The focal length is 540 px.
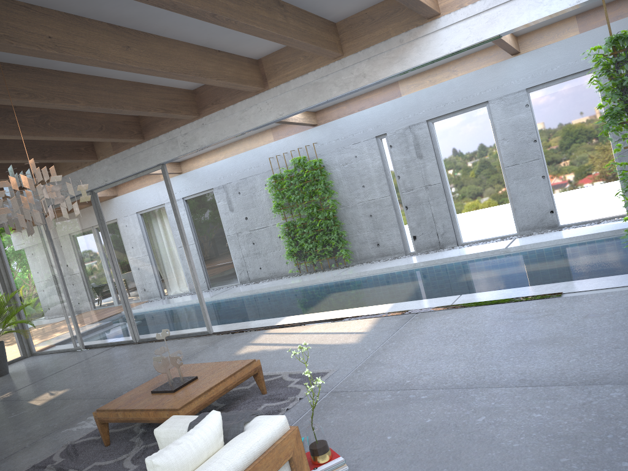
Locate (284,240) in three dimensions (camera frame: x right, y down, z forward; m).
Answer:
(-0.66, 0.10, 12.38)

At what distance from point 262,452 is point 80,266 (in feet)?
26.6

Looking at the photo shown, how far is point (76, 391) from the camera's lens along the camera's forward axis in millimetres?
7134

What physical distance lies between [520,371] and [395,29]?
3.78 m

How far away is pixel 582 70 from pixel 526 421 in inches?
288

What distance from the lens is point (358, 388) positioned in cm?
460

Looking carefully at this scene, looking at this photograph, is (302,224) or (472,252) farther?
(302,224)

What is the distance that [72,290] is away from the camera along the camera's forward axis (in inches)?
401

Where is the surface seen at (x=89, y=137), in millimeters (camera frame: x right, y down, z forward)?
(-3053, -1329, 7386)

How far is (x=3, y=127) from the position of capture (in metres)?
6.43

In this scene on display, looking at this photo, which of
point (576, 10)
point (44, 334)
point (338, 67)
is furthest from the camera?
point (44, 334)

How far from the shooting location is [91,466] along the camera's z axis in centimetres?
444

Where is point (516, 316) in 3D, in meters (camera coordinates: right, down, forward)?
(2.00, 0.80, 5.37)

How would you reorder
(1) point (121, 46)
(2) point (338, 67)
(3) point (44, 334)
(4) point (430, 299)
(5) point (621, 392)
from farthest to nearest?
(3) point (44, 334) → (4) point (430, 299) → (2) point (338, 67) → (1) point (121, 46) → (5) point (621, 392)

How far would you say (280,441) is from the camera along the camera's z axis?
297 centimetres

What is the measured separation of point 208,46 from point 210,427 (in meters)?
4.54

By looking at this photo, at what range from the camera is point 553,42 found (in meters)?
9.01

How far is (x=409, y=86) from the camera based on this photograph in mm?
10412

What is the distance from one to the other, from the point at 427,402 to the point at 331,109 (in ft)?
27.4

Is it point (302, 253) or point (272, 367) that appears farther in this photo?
point (302, 253)

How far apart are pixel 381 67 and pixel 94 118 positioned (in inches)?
160

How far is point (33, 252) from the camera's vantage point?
10.4 metres

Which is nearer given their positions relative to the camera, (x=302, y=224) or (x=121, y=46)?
(x=121, y=46)
